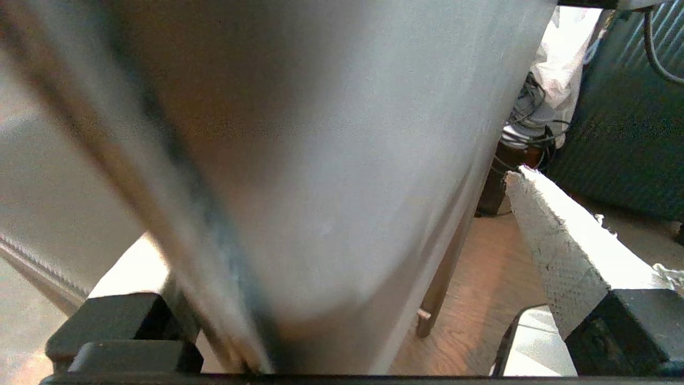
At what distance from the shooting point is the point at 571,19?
0.834 meters

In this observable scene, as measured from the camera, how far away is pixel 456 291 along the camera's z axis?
2.952ft

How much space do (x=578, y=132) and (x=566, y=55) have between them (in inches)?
8.45

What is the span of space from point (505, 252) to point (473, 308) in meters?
0.223

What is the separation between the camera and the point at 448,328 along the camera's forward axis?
83.0cm

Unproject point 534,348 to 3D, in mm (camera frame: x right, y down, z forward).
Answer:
(282, 225, 511)

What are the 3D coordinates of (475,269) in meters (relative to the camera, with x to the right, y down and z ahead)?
(0.362, 0.197, 0.951)

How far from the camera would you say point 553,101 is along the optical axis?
2.951 ft

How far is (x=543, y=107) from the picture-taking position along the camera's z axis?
0.912m

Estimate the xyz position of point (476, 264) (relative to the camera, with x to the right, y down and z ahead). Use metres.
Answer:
(0.368, 0.186, 0.963)

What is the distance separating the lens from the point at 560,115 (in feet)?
3.024

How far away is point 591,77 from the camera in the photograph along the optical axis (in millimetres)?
874

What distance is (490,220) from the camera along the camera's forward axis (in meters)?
1.068

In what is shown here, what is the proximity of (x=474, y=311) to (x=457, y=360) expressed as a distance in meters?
0.138

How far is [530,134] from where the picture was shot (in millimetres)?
883
